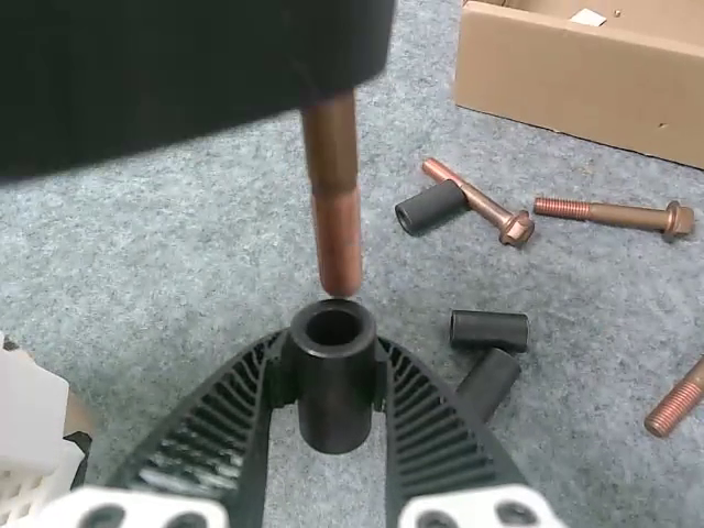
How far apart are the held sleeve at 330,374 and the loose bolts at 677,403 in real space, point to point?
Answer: 17.1 cm
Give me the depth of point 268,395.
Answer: 11.1 cm
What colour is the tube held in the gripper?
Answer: black
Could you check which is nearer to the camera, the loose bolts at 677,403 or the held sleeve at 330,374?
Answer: the held sleeve
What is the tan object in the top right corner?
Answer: a cardboard box
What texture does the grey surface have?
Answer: mottled, felt-like
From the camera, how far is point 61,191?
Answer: 30.2 cm
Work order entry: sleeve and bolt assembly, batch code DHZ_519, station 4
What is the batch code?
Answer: DHZ_519
